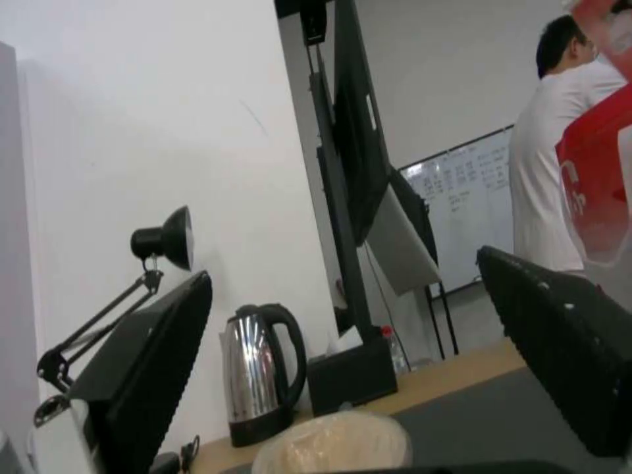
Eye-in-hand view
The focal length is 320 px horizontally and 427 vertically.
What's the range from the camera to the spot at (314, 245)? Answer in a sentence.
I'd say 98.1cm.

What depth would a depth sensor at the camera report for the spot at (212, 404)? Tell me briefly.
Looks like 97.5cm.

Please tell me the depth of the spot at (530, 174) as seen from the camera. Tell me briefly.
Approximately 130.3cm.

